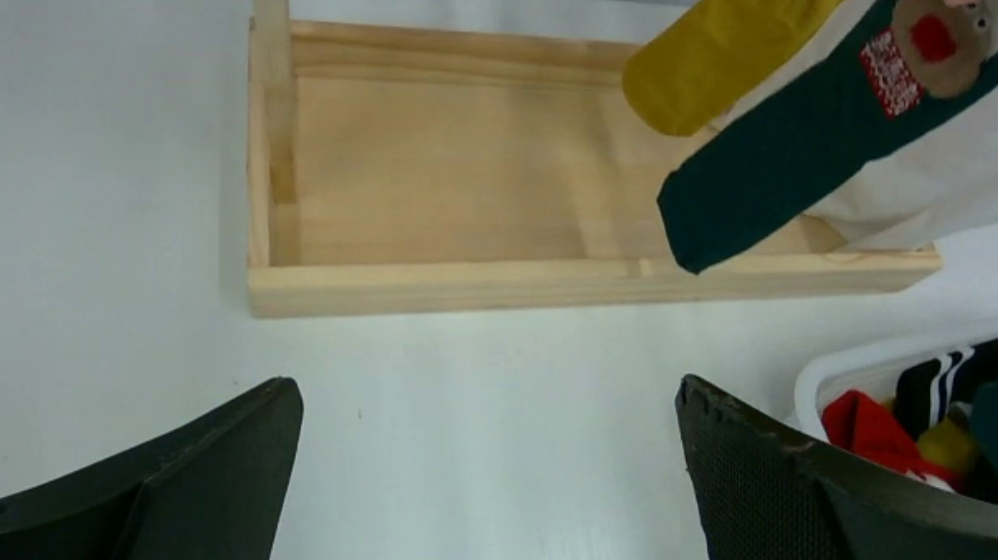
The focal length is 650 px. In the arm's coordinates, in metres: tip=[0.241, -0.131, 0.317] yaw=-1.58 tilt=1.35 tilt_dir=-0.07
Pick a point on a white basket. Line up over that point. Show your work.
White basket: pixel (871, 367)
Going straight down, the gripper lands at: (378, 549)
Gap right in the picture: about 0.319 m
Gap up in the picture: about 0.113 m
Picture right, in the arm's axes = (cos(yaw), sin(yaw)) = (cos(-1.58), sin(-1.58)) = (-0.009, -1.000)
Picture up, in the arm's axes = (-sin(yaw), cos(yaw)) = (1.000, -0.009)
Move = gap right * picture right + gap up * picture up = 0.319 * (-0.009, -1.000) + 0.113 * (1.000, -0.009) = (0.110, -0.320) m
New position = tip + move = (0.241, -0.131) + (0.110, -0.320) = (0.351, -0.451) m
Distance to move = sqrt(0.110^2 + (-0.320)^2) = 0.338 m
Lined up to begin with (within 0.02 m)? 0.338 >= 0.02, so no
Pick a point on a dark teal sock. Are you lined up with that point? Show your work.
Dark teal sock: pixel (841, 118)
Going straight down, the gripper lands at: (378, 549)
Gap right in the picture: about 0.202 m
Gap up in the picture: about 0.185 m
Picture right, in the arm's axes = (cos(yaw), sin(yaw)) = (cos(-1.58), sin(-1.58)) = (-0.009, -1.000)
Picture up, in the arm's axes = (-sin(yaw), cos(yaw)) = (1.000, -0.009)
Move = gap right * picture right + gap up * picture up = 0.202 * (-0.009, -1.000) + 0.185 * (1.000, -0.009) = (0.183, -0.204) m
New position = tip + move = (0.241, -0.131) + (0.183, -0.204) = (0.424, -0.335) m
Distance to move = sqrt(0.183^2 + (-0.204)^2) = 0.274 m
Lined up (within 0.02 m)? 0.274 >= 0.02, so no
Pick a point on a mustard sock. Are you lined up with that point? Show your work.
Mustard sock: pixel (772, 4)
Going straight down, the gripper lands at: (378, 549)
Gap right in the picture: about 0.201 m
Gap up in the picture: about 0.295 m
Picture right, in the arm's axes = (cos(yaw), sin(yaw)) = (cos(-1.58), sin(-1.58)) = (-0.009, -1.000)
Picture up, in the arm's axes = (-sin(yaw), cos(yaw)) = (1.000, -0.009)
Move = gap right * picture right + gap up * picture up = 0.201 * (-0.009, -1.000) + 0.295 * (1.000, -0.009) = (0.293, -0.204) m
New position = tip + move = (0.241, -0.131) + (0.293, -0.204) = (0.534, -0.335) m
Distance to move = sqrt(0.293^2 + (-0.204)^2) = 0.357 m
Lined up (within 0.02 m)? 0.357 >= 0.02, so no
